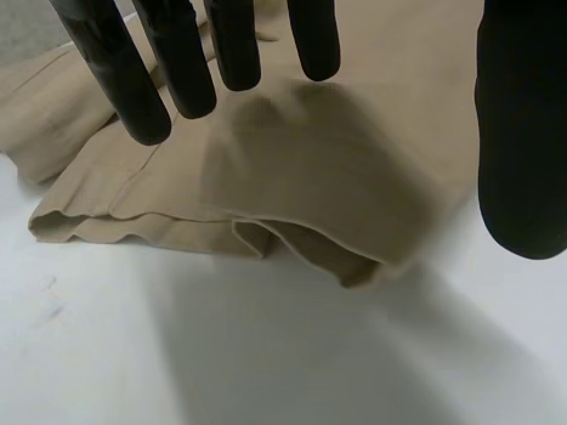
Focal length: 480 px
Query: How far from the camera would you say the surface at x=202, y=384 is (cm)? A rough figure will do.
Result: 17 centimeters
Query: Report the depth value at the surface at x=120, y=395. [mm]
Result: 184 millimeters
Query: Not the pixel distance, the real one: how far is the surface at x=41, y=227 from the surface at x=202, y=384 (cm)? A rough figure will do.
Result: 16 centimeters
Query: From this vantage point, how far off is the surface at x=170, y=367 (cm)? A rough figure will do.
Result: 18 centimeters
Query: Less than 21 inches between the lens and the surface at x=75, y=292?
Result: yes
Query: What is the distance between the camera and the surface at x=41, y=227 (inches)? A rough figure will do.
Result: 11 inches
